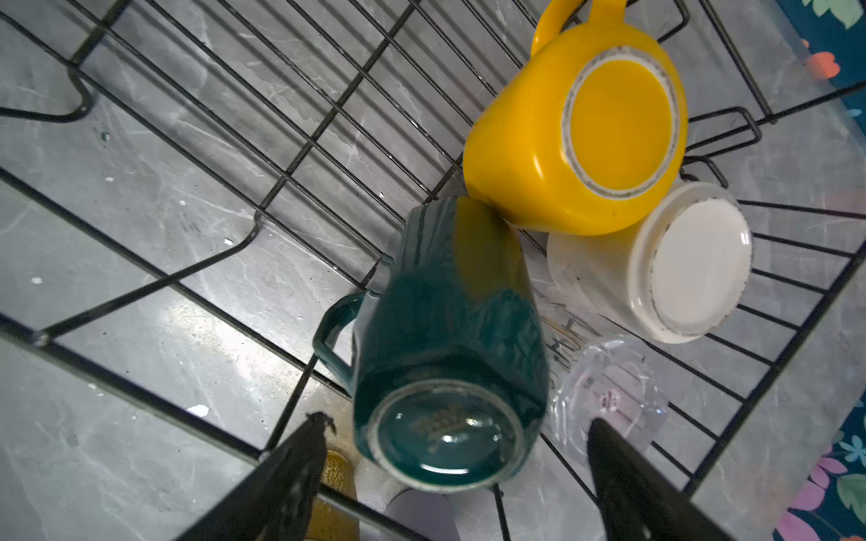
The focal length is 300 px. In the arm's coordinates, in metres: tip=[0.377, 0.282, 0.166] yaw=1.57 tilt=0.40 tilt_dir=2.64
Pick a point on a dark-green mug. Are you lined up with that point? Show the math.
Dark-green mug: pixel (445, 350)
Going straight down, the gripper lands at: (449, 434)
Offset right in the image ≈ -0.002 m
Offset up in the image ≈ 0.028 m
Image right, in the arm's axes = (cos(yaw), sin(yaw)) = (cos(1.57), sin(1.57)) = (0.001, 1.000)
Image up, in the arm's axes = (-sin(yaw), cos(yaw)) = (-1.000, 0.001)
Move = offset right × image right + offset up × image up = -0.002 × (0.001, 1.000) + 0.028 × (-1.000, 0.001) = (-0.028, -0.002) m
Goal = tip + move = (0.377, 0.282) + (-0.028, -0.002) = (0.349, 0.280) m
Length of the move = √((-0.028)² + (-0.002)²) = 0.028 m
Lined up (within 0.02 m)? 0.028 ≥ 0.02, so no
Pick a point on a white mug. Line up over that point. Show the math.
White mug: pixel (656, 267)
Going straight down, the gripper lands at: (449, 434)
Offset right in the image ≈ 0.111 m
Offset up in the image ≈ 0.040 m
Image right, in the arm's axes = (cos(yaw), sin(yaw)) = (cos(1.57), sin(1.57)) = (0.001, 1.000)
Image up, in the arm's axes = (-sin(yaw), cos(yaw)) = (-1.000, 0.001)
Move = offset right × image right + offset up × image up = 0.111 × (0.001, 1.000) + 0.040 × (-1.000, 0.001) = (-0.040, 0.111) m
Goal = tip + move = (0.377, 0.282) + (-0.040, 0.111) = (0.337, 0.393) m
Length of the move = √((-0.040)² + 0.111²) = 0.118 m
Lined up before the move (within 0.02 m)? 0.118 ≥ 0.02, so no
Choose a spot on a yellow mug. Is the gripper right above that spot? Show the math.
Yellow mug: pixel (575, 140)
Going straight down, the gripper lands at: (449, 434)
Offset right in the image ≈ 0.052 m
Offset up in the image ≈ 0.089 m
Image right, in the arm's axes = (cos(yaw), sin(yaw)) = (cos(1.57), sin(1.57)) = (0.001, 1.000)
Image up, in the arm's axes = (-sin(yaw), cos(yaw)) = (-1.000, 0.001)
Move = offset right × image right + offset up × image up = 0.052 × (0.001, 1.000) + 0.089 × (-1.000, 0.001) = (-0.089, 0.052) m
Goal = tip + move = (0.377, 0.282) + (-0.089, 0.052) = (0.288, 0.334) m
Length of the move = √((-0.089)² + 0.052²) = 0.103 m
Lined up (within 0.02 m)? 0.103 ≥ 0.02, so no
